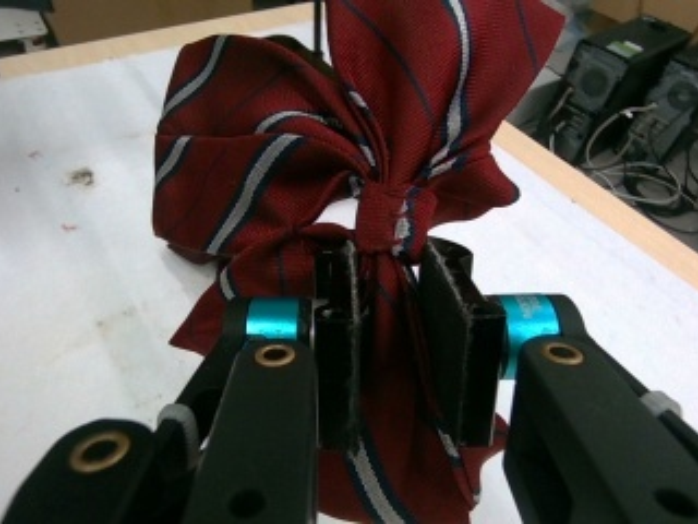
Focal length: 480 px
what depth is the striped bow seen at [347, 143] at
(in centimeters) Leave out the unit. 9.2
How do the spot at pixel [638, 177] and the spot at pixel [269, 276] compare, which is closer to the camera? spot at pixel [269, 276]
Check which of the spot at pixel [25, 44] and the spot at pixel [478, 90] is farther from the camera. spot at pixel [25, 44]
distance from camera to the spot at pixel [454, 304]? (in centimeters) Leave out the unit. 7.6
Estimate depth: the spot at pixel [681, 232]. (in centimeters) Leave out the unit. 137.9
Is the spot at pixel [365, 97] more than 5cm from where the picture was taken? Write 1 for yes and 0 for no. 1
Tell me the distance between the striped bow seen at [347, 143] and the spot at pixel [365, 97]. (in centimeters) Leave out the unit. 0.9
